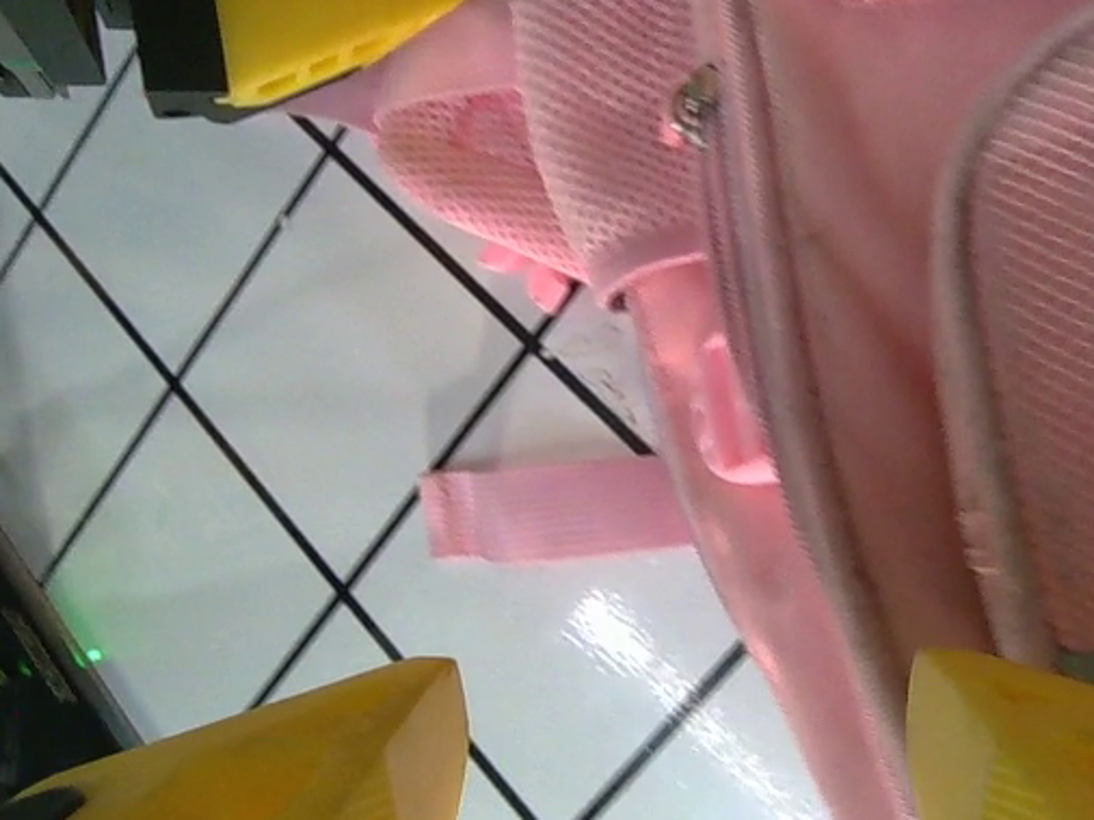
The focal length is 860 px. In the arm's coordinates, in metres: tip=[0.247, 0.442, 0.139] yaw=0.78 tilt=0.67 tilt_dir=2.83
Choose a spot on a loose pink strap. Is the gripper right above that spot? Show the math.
Loose pink strap: at (558, 511)
Going straight down, the gripper lands at: (855, 578)
Gap right in the image ~ -0.080 m
Gap up in the image ~ 0.017 m
Image right, in the arm's axes = (cos(yaw), sin(yaw)) = (cos(0.78), sin(0.78)) = (0.711, 0.703)
Image up, in the arm's axes = (-sin(yaw), cos(yaw)) = (-0.703, 0.711)
Move = gap right * image right + gap up * image up = -0.080 * (0.711, 0.703) + 0.017 * (-0.703, 0.711) = (-0.069, -0.044) m
New position = tip + move = (0.247, 0.442) + (-0.069, -0.044) = (0.178, 0.398) m
Distance to move = sqrt((-0.069)**2 + (-0.044)**2) = 0.082 m
Lined up (within 0.02 m)? 0.082 >= 0.02, so no
